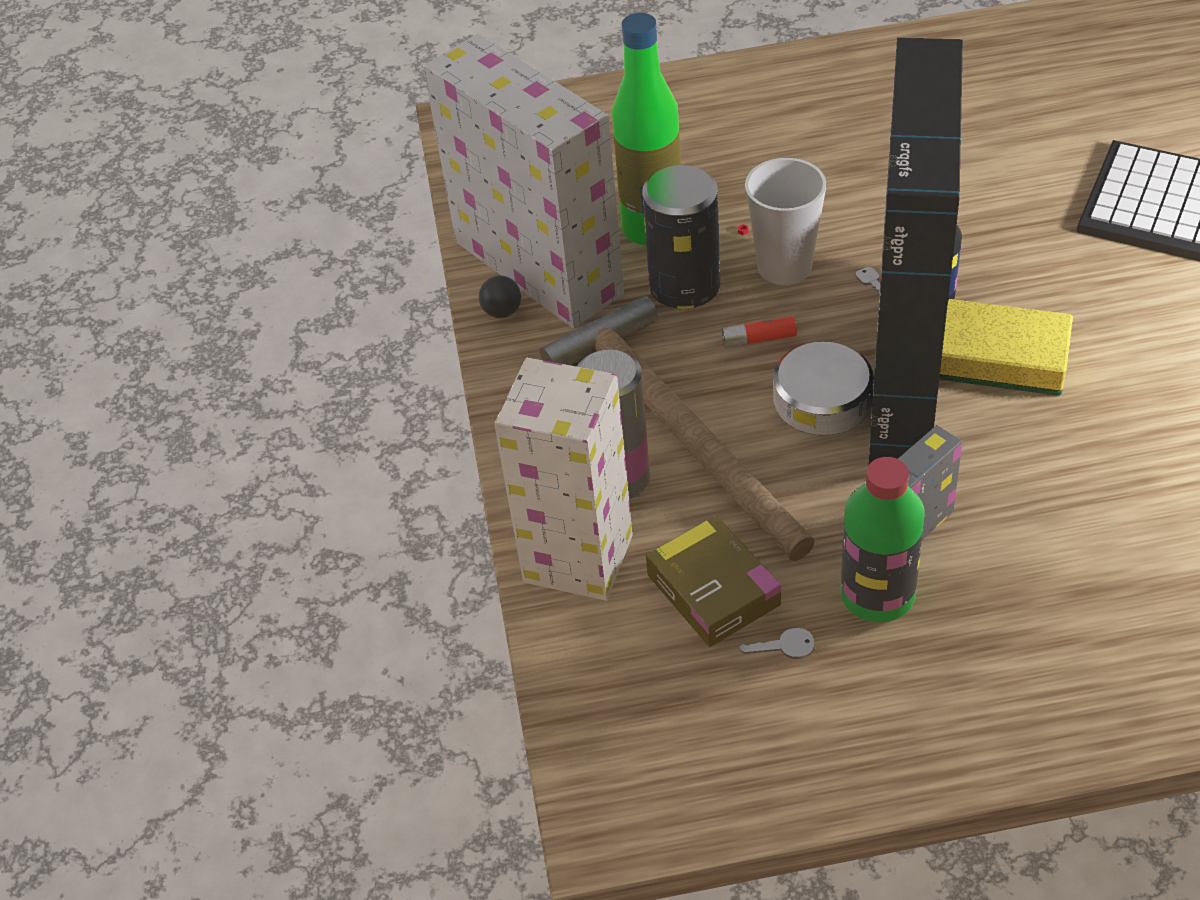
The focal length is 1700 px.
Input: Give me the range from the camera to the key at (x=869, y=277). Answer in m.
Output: 1.56 meters
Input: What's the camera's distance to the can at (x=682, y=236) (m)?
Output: 1.49 meters
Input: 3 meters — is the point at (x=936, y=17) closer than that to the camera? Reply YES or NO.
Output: YES
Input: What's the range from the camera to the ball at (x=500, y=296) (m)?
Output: 1.54 meters
